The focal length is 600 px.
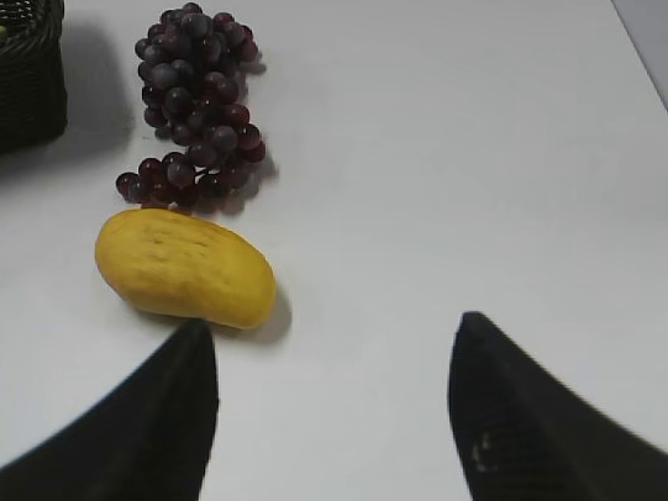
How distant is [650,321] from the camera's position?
36.7 cm

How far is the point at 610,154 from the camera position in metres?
0.451

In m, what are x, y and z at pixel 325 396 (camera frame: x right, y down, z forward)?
(-0.005, 0.083, 0.346)

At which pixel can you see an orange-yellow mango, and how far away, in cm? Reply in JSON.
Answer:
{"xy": [183, 265], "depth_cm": 33.5}

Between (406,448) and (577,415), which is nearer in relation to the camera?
(577,415)

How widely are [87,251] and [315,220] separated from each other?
6.04 inches

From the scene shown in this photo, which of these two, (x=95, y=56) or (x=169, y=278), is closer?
(x=169, y=278)

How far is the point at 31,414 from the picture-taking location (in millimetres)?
346

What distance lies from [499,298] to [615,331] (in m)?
0.069

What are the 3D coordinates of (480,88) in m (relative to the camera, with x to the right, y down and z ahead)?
(0.121, -0.133, 0.495)

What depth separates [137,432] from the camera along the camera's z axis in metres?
0.078

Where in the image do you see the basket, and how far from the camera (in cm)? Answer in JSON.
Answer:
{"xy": [6, 104], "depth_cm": 41.5}

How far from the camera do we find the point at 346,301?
1.252 ft

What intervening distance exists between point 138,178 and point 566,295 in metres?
0.288

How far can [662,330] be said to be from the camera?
1.193 ft

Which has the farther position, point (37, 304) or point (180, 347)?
point (37, 304)

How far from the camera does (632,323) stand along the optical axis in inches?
14.47

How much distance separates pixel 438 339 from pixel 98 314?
8.26 inches

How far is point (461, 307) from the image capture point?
37.7 cm
